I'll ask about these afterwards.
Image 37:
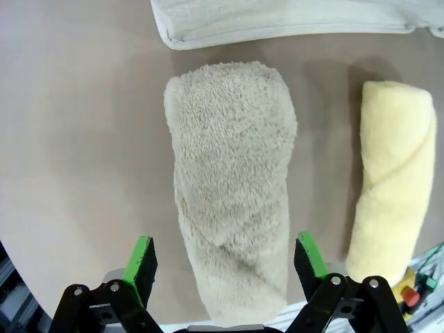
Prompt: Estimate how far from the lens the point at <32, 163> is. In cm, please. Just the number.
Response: 21.9

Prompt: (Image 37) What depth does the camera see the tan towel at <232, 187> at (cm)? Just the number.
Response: 15.3

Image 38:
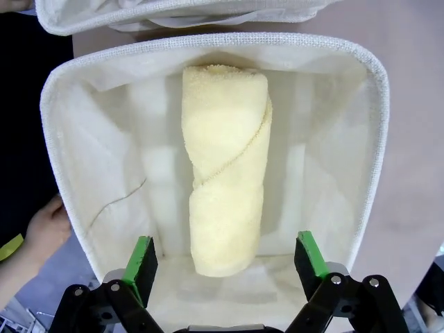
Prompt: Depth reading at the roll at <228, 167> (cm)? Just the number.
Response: 20.7

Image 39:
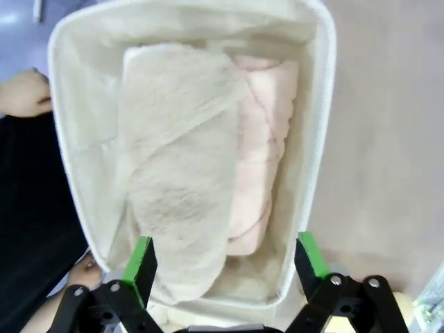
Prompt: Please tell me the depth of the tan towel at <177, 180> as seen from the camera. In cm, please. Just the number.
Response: 17.8

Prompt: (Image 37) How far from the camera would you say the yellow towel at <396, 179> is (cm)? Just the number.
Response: 18.4

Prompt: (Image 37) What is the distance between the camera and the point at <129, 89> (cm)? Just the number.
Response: 20.8

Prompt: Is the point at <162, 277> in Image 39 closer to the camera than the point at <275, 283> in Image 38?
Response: yes

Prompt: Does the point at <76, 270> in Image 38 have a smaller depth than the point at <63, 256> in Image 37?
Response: no

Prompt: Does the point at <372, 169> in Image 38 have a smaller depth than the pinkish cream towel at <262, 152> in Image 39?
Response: yes

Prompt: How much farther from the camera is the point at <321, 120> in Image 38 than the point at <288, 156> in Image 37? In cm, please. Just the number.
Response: 6.3

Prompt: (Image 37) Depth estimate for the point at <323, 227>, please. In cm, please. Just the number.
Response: 26.2

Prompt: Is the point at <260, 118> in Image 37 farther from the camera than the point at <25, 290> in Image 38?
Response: no

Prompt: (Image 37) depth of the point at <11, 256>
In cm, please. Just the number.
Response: 25.1

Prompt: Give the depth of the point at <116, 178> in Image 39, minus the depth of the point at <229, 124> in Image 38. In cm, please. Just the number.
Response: 8.5

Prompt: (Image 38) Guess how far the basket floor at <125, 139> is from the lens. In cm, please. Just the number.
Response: 23.5

